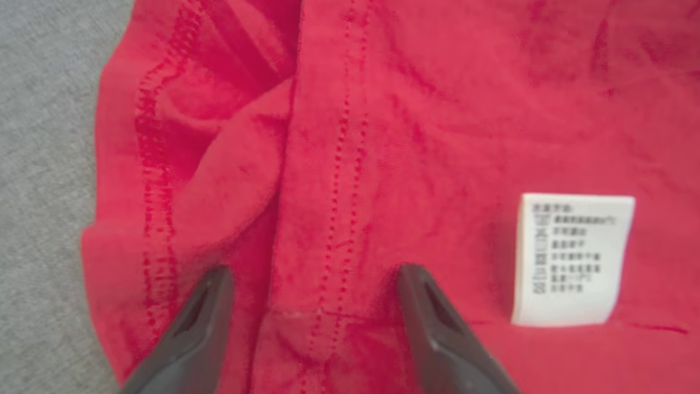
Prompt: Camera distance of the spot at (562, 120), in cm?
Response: 12.5

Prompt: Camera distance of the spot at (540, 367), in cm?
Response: 10.4

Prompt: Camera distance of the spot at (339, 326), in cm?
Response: 9.8

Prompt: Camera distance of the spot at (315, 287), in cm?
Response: 9.9

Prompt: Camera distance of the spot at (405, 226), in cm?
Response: 11.2

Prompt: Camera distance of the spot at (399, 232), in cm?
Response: 11.1

